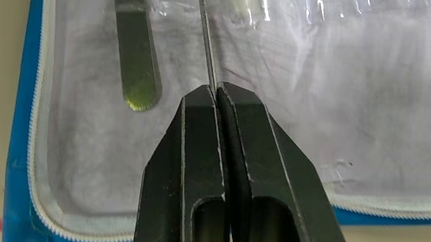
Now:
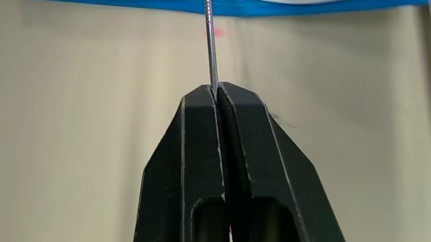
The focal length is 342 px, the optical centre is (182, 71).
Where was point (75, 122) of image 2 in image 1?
out of view
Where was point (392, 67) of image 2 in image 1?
out of view
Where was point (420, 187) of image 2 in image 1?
out of view
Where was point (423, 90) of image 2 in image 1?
out of view
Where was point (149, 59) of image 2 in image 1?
out of view
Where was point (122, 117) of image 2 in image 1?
out of view
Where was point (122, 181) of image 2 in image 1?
out of view
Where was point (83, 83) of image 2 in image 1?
out of view
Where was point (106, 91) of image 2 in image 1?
out of view
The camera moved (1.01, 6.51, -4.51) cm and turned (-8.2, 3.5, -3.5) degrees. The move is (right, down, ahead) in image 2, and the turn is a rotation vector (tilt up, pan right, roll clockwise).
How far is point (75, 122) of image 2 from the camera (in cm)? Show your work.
Match in image 1: out of view, so can't triangulate
Estimated depth ≈ 15.0 cm
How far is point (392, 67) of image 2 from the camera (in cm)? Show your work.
Match in image 1: out of view, so can't triangulate
Estimated depth ≈ 19.5 cm
